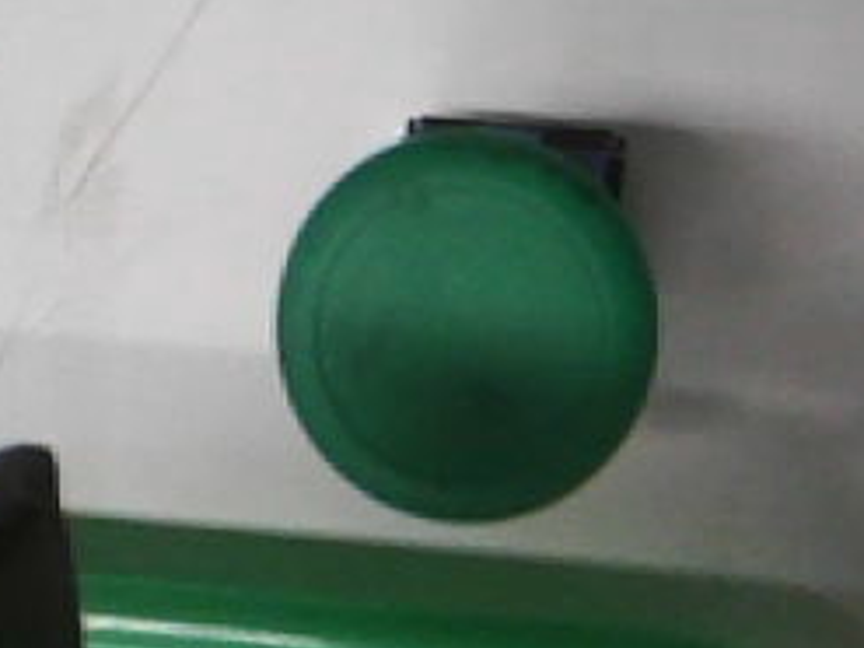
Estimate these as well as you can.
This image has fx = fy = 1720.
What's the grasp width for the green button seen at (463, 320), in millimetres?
Approx. 38 mm.
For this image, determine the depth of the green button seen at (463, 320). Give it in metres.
Approx. 0.171 m.
